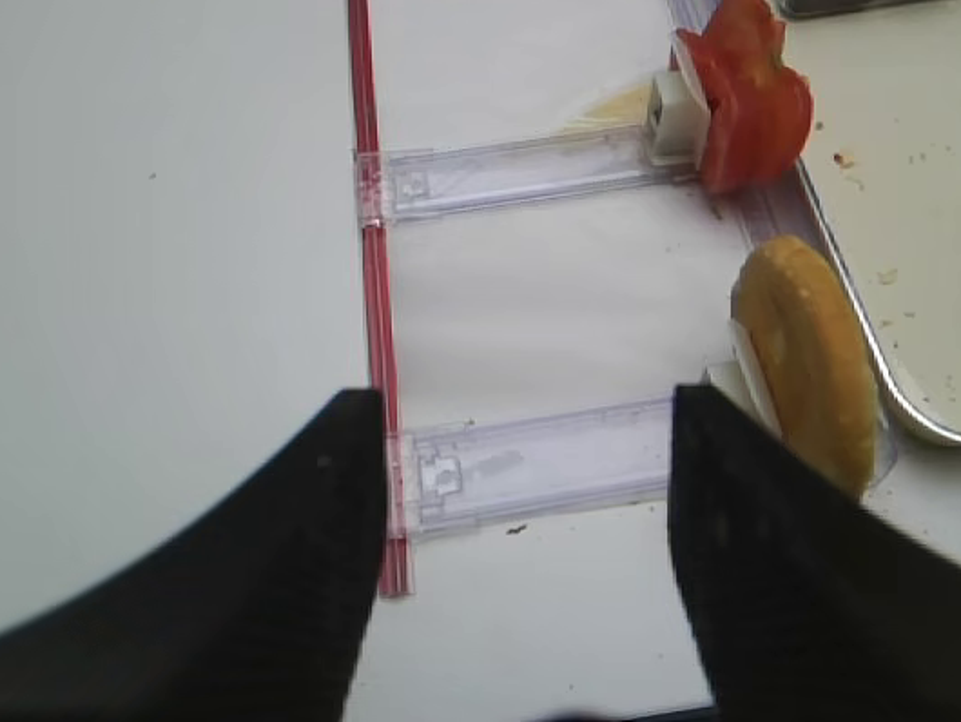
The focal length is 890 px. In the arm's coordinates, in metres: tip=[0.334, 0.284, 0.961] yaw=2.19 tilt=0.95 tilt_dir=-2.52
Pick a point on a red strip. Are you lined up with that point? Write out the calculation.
Red strip: pixel (378, 282)
Going straight down, the gripper lands at: (523, 669)
Error right in the picture ≈ -0.060 m
Error up in the picture ≈ 0.150 m
Picture right, in the arm's axes = (cos(yaw), sin(yaw)) = (cos(2.19), sin(2.19)) = (-0.580, 0.814)
Picture up, in the arm's axes = (-sin(yaw), cos(yaw)) = (-0.814, -0.580)
Move = error right × picture right + error up × picture up = -0.060 × (-0.580, 0.814) + 0.150 × (-0.814, -0.580) = (-0.087, -0.136) m
Target = tip + move = (0.334, 0.284) + (-0.087, -0.136) = (0.247, 0.148) m
Length of the move = √((-0.087)² + (-0.136)²) = 0.161 m
Lined up (within 0.02 m)? 0.161 ≥ 0.02, so no
